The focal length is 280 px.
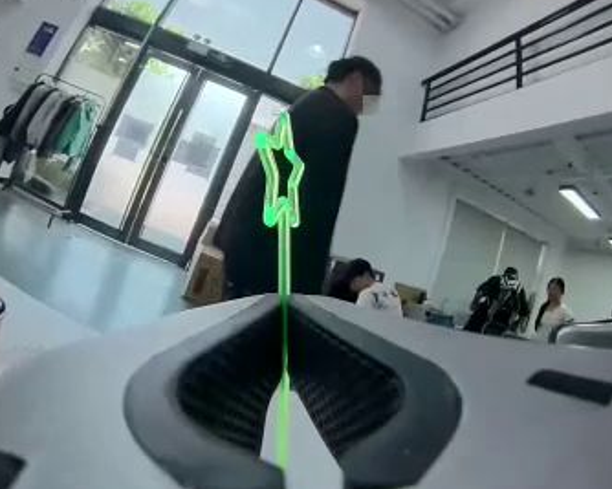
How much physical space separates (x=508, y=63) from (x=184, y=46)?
13.487ft

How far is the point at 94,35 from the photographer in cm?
231.1

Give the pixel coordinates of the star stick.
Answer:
(283, 244)

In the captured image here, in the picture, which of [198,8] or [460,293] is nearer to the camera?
[198,8]

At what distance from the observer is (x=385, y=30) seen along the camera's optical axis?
339.2cm

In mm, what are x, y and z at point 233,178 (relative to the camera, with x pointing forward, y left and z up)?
(3379, 927, 819)

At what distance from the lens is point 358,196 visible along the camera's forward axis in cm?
368.5

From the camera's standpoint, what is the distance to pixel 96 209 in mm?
2889

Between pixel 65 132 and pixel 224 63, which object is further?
pixel 224 63

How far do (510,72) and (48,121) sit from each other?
5191mm

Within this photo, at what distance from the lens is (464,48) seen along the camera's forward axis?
3.086 meters

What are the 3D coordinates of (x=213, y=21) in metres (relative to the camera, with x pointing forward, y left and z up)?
(2.812, 1.269, 3.010)

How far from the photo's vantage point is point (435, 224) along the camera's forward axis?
164.19 inches

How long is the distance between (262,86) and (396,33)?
95.93 inches

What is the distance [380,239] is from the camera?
389.5 centimetres

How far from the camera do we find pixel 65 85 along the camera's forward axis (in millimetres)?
2319

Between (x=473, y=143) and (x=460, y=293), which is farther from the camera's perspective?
(x=460, y=293)

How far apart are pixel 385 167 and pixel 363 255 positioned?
126.5 cm
